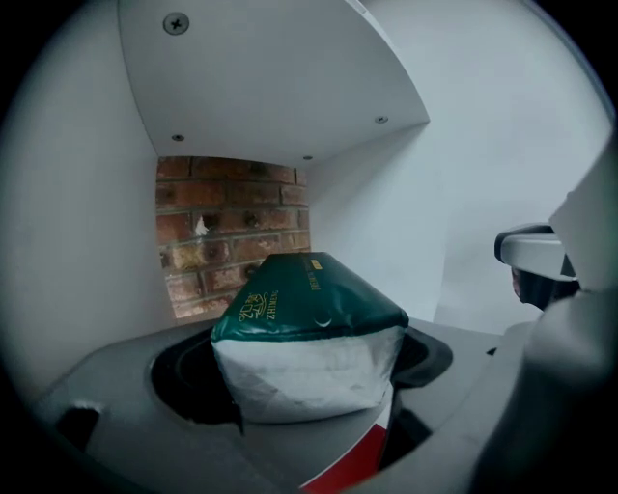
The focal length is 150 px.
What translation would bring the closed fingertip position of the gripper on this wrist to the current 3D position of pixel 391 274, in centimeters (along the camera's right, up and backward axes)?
(10.1, 1.5, -6.9)

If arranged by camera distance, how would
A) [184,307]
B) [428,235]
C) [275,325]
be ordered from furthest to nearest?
[184,307] → [428,235] → [275,325]

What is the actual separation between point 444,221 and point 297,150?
0.695 ft

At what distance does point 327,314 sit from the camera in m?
0.08

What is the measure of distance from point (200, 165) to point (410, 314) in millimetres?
432

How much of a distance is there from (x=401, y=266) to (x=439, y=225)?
68 millimetres

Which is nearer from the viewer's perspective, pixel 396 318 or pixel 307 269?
pixel 396 318

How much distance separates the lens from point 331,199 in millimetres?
239

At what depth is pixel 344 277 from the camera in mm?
121

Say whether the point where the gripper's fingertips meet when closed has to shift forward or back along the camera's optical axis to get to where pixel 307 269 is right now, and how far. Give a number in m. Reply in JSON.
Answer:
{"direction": "forward", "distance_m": 0.028}

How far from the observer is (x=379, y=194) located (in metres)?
0.17

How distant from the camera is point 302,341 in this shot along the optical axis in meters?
0.07

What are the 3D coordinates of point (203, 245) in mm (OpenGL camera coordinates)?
(-208, 1, -246)

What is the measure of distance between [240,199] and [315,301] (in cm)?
27.8

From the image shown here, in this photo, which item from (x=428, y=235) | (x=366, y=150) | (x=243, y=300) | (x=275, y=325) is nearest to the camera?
(x=275, y=325)

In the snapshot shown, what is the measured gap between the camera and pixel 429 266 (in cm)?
14.0

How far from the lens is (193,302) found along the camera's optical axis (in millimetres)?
236

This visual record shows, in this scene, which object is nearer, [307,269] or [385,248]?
[307,269]

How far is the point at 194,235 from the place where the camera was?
0.23 m

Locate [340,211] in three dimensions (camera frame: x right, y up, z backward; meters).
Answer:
(0.049, 0.056, -0.230)

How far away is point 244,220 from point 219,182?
3.70 inches

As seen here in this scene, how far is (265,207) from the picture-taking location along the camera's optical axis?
0.32m

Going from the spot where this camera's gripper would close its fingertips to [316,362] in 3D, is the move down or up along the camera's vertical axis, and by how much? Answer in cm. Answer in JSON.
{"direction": "down", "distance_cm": 1.9}

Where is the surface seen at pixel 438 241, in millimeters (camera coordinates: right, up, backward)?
(140, 5, -129)

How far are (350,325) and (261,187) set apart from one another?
0.32 m

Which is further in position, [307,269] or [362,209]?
[362,209]

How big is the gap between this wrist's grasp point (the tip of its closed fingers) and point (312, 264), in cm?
5.2
